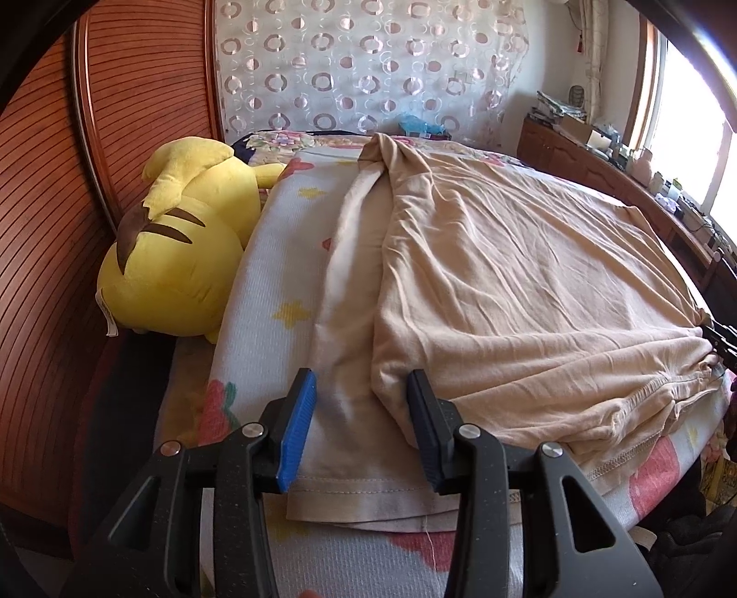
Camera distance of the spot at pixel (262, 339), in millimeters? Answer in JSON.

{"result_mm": 138}

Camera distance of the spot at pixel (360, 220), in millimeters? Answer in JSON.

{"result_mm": 189}

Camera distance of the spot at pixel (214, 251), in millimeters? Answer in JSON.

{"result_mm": 361}

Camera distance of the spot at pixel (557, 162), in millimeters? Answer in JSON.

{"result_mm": 1398}

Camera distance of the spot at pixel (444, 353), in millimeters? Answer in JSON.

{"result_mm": 120}

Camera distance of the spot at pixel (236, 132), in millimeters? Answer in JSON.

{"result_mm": 1633}

